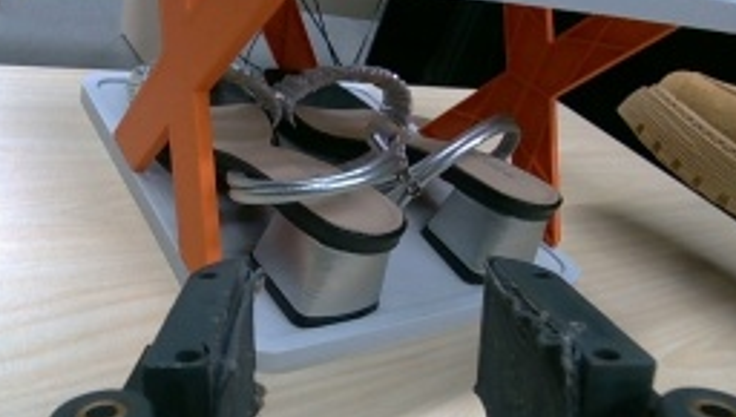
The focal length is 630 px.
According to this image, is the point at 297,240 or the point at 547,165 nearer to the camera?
the point at 297,240

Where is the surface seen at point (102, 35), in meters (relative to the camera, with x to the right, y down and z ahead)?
(-0.864, -0.558, 2.006)

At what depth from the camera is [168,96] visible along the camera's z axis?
0.906 ft

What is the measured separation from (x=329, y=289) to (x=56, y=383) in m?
0.12

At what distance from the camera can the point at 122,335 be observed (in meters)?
0.25

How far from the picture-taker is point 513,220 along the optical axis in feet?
1.08

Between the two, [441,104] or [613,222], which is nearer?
[613,222]

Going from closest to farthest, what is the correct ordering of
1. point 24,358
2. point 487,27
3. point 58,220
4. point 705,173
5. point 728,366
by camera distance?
point 24,358, point 58,220, point 728,366, point 705,173, point 487,27

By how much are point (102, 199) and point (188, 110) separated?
0.09m

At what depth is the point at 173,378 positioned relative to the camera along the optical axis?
70 millimetres

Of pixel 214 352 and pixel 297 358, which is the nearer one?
pixel 214 352

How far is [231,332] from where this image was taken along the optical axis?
0.08m

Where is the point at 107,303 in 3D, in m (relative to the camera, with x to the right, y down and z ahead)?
(-0.112, 0.041, 0.258)

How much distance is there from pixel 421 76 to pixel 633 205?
1.08m

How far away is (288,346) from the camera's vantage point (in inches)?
10.16

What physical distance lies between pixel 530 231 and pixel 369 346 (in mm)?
109

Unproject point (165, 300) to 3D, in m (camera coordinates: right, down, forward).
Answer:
(-0.091, 0.041, 0.272)

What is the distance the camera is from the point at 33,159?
325mm

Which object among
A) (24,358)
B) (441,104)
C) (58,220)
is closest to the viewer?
(24,358)

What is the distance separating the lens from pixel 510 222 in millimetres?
329

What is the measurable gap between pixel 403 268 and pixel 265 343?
0.338 ft

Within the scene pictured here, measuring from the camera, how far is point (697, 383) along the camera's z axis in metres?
0.36

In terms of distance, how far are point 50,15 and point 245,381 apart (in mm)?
2287
